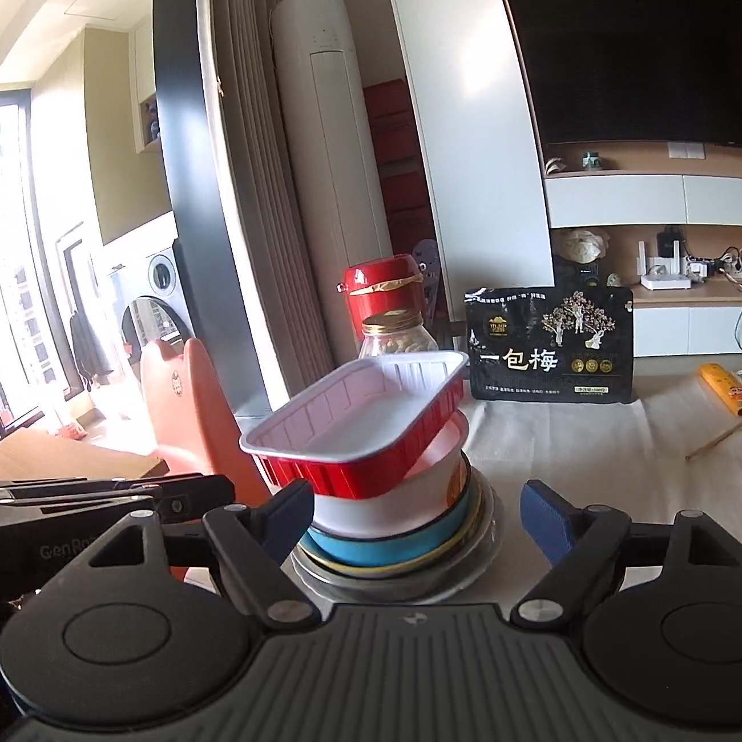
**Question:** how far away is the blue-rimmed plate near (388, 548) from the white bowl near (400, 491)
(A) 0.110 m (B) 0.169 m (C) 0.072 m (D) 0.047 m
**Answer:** D

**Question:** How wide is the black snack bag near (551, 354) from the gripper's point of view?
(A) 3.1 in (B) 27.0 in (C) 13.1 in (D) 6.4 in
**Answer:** D

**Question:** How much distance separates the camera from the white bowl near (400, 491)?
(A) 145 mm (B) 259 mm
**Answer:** B

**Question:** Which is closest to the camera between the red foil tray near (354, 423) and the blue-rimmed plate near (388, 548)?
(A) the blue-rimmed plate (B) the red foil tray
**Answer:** A

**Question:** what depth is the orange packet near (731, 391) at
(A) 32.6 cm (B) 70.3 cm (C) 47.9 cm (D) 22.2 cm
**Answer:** C

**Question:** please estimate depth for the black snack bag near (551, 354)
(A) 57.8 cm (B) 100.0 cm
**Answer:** A

